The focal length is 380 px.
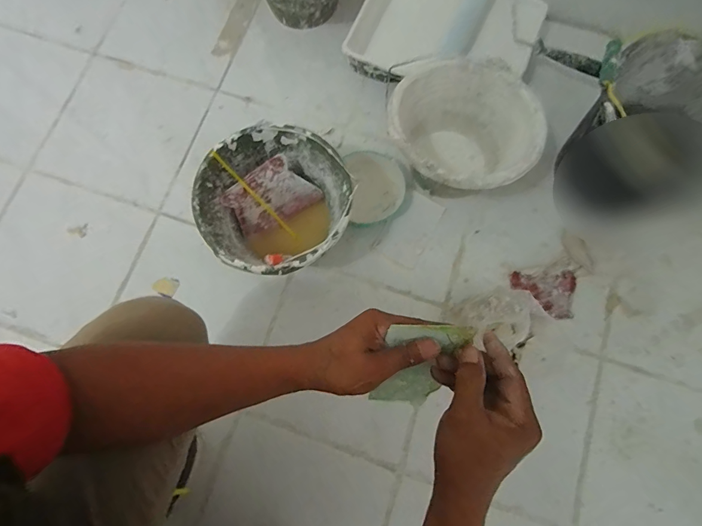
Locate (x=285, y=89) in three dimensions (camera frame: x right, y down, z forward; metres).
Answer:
(-0.149, -0.395, 0.864)

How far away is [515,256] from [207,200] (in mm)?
593

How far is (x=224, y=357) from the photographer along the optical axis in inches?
14.01

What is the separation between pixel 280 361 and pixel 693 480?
31.40 inches

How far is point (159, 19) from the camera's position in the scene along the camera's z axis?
3.041 ft

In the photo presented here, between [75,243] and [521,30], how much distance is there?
1048mm

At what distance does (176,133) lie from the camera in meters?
0.842

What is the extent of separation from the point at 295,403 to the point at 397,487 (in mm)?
234

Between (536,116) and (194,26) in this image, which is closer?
(536,116)

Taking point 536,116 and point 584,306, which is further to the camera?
point 584,306

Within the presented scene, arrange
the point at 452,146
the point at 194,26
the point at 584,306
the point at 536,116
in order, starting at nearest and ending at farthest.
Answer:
the point at 536,116 < the point at 584,306 < the point at 452,146 < the point at 194,26

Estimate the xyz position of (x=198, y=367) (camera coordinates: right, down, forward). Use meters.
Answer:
(-0.141, 0.097, 0.352)

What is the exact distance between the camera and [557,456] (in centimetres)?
66.3

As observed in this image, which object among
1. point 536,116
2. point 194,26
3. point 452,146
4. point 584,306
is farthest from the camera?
point 194,26

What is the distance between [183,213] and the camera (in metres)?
0.789

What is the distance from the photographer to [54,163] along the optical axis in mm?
810

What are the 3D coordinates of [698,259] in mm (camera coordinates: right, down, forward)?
(690, -7, 751)

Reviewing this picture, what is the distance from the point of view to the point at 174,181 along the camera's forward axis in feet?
2.652

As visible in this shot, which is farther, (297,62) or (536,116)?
(297,62)

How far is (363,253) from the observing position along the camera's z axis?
76.7cm

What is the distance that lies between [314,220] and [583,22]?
73.6 cm

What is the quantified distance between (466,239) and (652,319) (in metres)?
0.383

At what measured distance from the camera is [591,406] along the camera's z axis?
69.9 centimetres
